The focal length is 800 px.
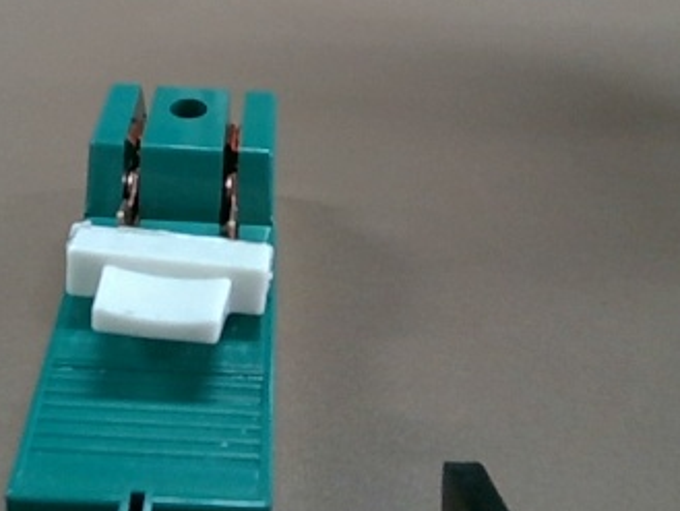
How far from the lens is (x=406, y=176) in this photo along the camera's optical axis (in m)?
0.247

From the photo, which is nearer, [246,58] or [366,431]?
[366,431]

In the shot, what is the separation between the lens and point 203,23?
12.33 inches

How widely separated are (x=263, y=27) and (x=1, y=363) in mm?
187

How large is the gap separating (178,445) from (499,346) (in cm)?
9.2

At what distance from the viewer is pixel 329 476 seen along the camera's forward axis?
0.543 ft

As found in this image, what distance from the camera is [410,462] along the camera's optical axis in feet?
0.560

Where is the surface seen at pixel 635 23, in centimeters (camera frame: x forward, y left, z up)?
(35.4, -12.8, 10.1)

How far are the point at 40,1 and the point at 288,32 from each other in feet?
0.342

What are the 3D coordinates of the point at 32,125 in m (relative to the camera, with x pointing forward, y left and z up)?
(0.247, 0.099, 0.042)

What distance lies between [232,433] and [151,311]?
0.081ft

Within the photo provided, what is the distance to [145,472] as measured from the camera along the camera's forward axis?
0.128 metres

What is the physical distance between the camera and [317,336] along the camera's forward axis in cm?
19.4

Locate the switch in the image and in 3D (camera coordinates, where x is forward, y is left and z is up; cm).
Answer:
[151, 400], at (13.8, 3.3, -2.5)

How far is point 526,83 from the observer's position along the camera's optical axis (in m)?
0.302

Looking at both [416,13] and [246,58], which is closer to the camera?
[246,58]

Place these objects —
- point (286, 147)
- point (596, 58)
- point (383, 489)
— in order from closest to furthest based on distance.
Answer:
point (383, 489)
point (286, 147)
point (596, 58)

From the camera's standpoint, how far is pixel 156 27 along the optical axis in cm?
30.6
